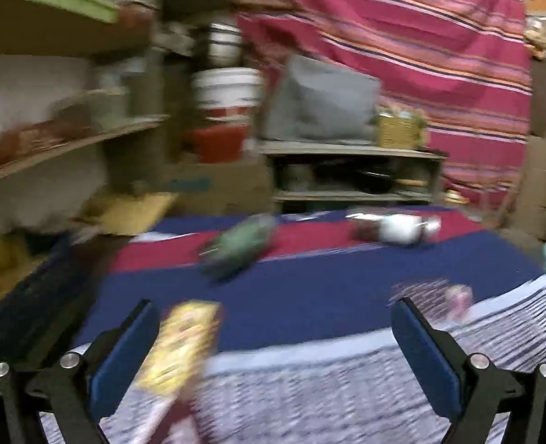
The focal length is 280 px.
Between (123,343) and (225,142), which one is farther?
(225,142)

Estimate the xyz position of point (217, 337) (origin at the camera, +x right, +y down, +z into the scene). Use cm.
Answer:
(-6.0, 12.6, 28.7)

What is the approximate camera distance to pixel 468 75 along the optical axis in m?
1.156

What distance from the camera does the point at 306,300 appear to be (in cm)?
34.0

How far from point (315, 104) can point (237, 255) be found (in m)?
0.854

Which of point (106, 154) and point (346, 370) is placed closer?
point (346, 370)

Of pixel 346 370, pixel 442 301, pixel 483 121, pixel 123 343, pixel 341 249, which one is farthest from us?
pixel 483 121

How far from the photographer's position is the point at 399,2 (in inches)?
38.73

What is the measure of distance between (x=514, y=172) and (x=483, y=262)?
5.322ft

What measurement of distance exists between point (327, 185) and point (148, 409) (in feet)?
3.677

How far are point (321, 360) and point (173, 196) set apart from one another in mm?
811

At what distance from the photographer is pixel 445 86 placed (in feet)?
3.936

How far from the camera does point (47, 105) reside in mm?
556

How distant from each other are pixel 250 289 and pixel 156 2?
90.9cm

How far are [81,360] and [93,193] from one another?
0.973 meters

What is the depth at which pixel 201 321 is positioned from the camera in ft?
0.923

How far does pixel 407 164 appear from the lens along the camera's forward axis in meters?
1.093

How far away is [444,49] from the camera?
1104mm

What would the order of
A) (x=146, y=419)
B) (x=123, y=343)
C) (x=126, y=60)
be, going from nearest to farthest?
(x=123, y=343) → (x=146, y=419) → (x=126, y=60)

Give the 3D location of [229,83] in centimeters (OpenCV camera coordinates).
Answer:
(-17.7, -56.7, 105.5)

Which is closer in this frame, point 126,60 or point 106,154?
point 126,60

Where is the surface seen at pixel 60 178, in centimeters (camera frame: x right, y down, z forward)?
(-63.6, -13.0, 66.7)

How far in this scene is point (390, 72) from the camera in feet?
3.894
